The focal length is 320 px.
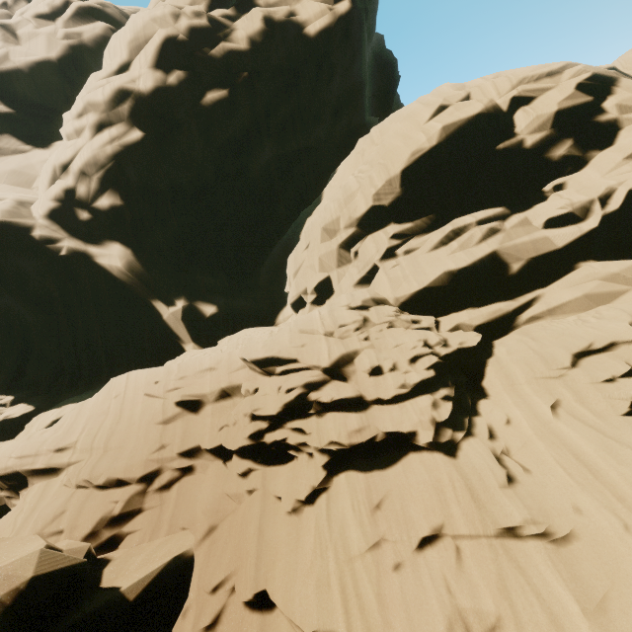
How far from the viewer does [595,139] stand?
13539mm

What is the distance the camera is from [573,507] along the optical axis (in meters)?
6.89

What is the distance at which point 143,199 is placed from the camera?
2352 cm

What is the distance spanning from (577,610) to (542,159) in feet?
51.4

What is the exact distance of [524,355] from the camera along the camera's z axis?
1047cm

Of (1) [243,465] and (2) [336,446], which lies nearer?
(2) [336,446]

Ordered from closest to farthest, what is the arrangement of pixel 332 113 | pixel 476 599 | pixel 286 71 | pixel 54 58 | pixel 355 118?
pixel 476 599 < pixel 286 71 < pixel 332 113 < pixel 355 118 < pixel 54 58

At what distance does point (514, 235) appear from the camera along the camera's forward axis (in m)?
13.0

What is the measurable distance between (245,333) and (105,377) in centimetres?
1029

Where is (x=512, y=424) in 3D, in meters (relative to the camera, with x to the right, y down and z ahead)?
(5.70, 3.15, 9.20)

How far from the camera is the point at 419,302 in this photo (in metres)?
13.3

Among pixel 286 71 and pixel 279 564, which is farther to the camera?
pixel 286 71

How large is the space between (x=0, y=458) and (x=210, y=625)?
11.3m

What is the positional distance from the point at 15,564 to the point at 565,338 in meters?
13.9

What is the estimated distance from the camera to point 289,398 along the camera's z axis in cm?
971

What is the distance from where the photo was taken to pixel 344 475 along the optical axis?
349 inches

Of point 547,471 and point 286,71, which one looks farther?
point 286,71

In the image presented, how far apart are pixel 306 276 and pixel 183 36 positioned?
74.8ft

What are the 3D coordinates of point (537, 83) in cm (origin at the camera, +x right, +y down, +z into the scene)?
(1001, -1050, 1427)

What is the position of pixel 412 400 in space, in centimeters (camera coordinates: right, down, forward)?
(290, 254, 952)

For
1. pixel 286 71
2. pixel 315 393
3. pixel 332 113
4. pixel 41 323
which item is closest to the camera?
pixel 315 393

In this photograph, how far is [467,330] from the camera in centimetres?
1216

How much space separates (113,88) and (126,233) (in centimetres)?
1077
